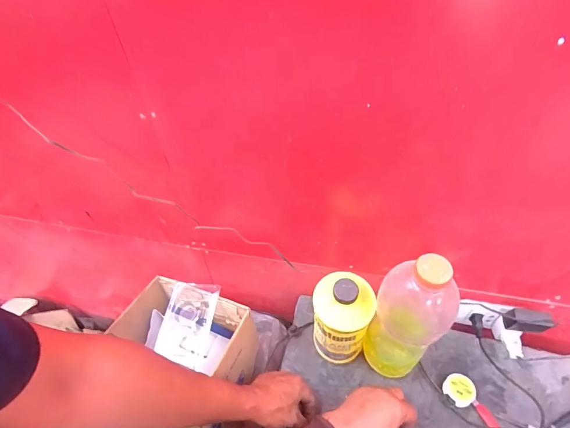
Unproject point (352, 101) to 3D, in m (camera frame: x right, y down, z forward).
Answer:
(0.068, -0.113, 0.336)

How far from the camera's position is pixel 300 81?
290 mm

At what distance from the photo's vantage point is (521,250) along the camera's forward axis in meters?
0.47

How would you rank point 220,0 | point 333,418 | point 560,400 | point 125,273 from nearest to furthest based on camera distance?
point 220,0 < point 333,418 < point 560,400 < point 125,273

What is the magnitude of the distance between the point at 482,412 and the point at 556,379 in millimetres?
145

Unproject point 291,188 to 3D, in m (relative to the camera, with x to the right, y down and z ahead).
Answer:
(0.009, -0.038, 0.491)

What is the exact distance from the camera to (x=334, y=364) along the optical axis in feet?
1.95

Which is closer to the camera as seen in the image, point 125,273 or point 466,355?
point 466,355

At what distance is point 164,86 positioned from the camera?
15.18 inches

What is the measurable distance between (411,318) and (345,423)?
0.18 metres

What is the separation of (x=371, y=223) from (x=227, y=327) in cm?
35.6

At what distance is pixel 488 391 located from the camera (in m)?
0.55

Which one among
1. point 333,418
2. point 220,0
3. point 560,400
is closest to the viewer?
point 220,0

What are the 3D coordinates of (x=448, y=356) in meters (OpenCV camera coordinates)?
(0.289, 0.251, 0.589)

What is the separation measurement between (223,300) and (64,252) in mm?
456

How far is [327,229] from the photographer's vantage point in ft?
1.77

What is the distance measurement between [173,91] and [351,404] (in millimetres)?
487

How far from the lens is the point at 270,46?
231 millimetres

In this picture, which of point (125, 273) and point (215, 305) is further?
point (125, 273)

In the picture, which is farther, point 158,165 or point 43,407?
point 158,165

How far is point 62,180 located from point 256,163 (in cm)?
39.5

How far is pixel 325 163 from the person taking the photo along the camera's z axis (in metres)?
0.44

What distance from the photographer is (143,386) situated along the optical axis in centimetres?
35.3
